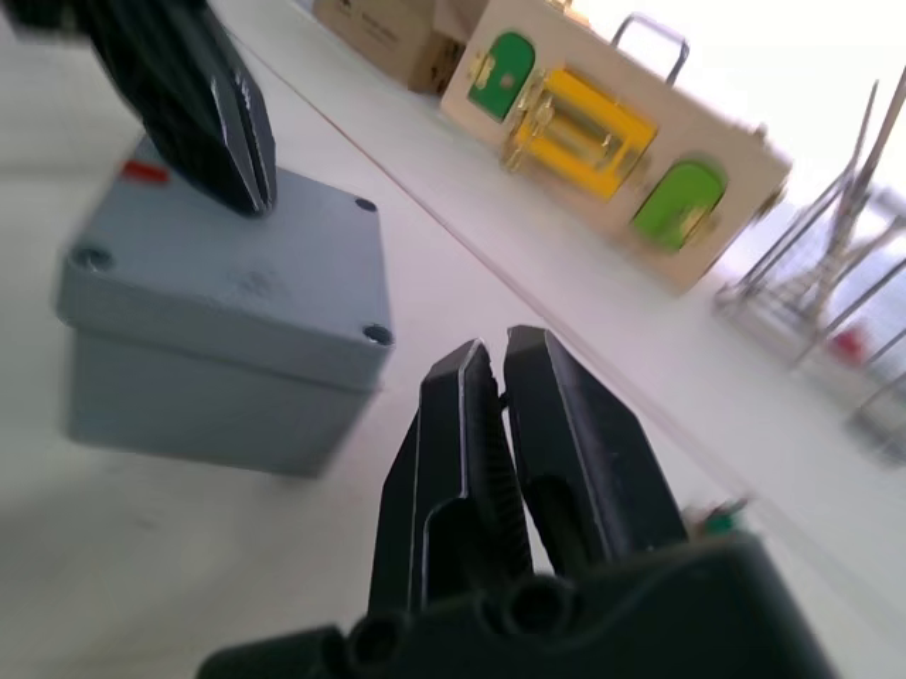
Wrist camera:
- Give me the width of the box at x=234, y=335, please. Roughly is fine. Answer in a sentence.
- The width across the box at x=234, y=335 works out to 7 centimeters.
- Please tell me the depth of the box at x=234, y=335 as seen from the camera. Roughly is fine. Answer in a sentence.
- Along the camera's viewing axis, the box at x=234, y=335 is 11 centimeters out.
